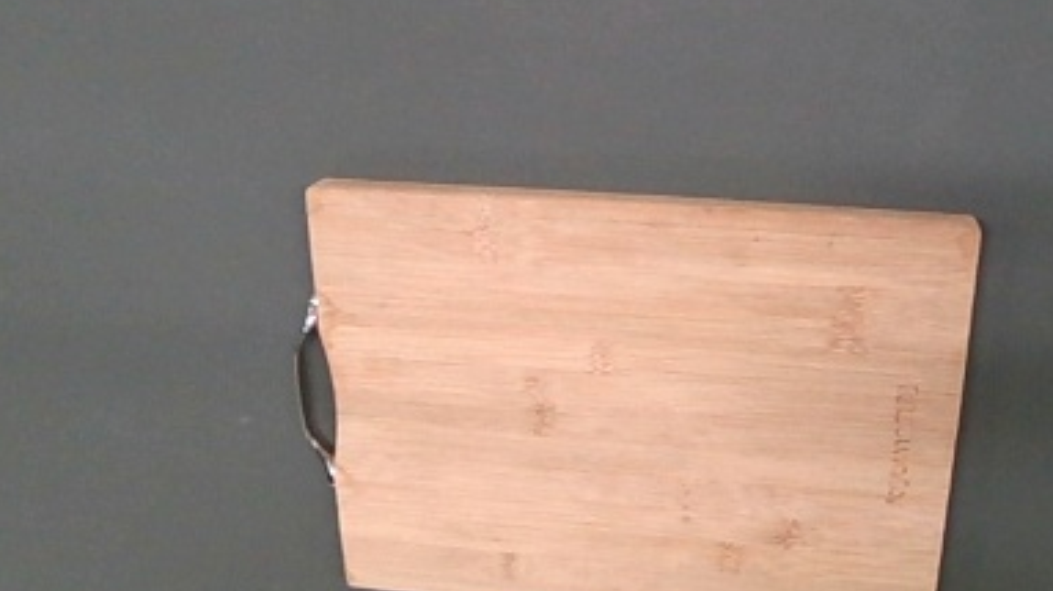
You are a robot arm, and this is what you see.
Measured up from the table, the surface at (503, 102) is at 0 centimeters.
